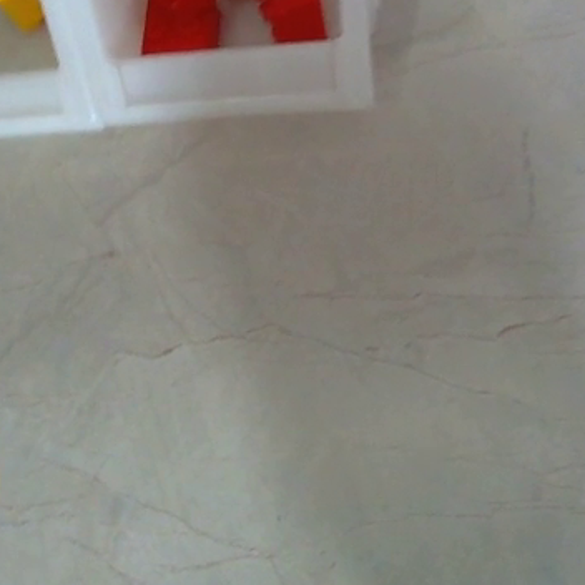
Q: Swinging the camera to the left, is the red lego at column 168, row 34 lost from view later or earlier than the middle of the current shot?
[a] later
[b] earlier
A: a
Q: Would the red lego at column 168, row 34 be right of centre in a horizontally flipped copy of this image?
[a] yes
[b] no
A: a
